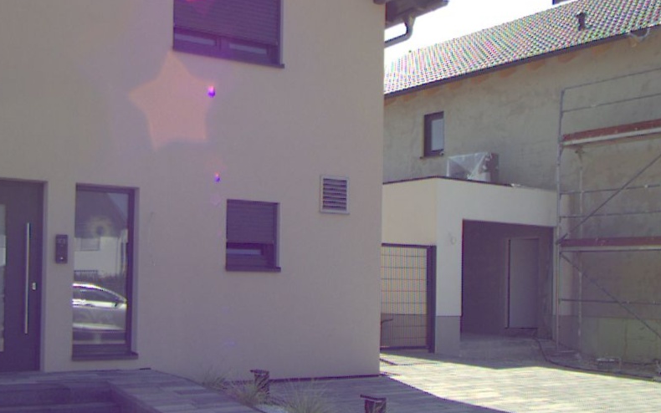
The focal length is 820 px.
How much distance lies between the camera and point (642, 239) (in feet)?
51.3

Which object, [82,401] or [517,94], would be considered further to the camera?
[517,94]

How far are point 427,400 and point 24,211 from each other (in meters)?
4.89

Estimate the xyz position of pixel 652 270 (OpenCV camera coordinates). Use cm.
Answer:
(600, 120, 1646)

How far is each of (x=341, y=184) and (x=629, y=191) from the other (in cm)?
780

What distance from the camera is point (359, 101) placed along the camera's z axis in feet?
38.6

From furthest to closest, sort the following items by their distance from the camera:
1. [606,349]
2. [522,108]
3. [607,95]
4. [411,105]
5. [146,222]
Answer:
[411,105]
[522,108]
[607,95]
[606,349]
[146,222]

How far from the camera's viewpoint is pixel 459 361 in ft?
41.4

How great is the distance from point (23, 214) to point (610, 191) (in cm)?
1217

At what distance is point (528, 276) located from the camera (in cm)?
1944

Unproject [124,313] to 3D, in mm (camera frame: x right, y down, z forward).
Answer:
(-2494, 1234, 9654)

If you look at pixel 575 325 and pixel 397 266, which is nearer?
pixel 397 266

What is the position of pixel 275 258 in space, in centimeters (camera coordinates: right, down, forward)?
(-74, 67, 1086)

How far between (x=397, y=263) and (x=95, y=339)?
7611 mm

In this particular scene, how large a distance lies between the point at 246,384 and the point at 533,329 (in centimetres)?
1096

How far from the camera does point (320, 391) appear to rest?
30.7ft

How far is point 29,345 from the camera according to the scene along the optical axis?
353 inches

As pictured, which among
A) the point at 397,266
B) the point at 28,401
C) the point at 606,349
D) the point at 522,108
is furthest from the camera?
the point at 522,108

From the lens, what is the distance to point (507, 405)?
344 inches

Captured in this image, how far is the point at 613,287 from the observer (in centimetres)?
1703

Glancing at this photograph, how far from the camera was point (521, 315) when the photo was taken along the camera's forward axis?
19.3m

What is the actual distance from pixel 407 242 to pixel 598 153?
4601 millimetres

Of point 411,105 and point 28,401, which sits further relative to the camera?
point 411,105
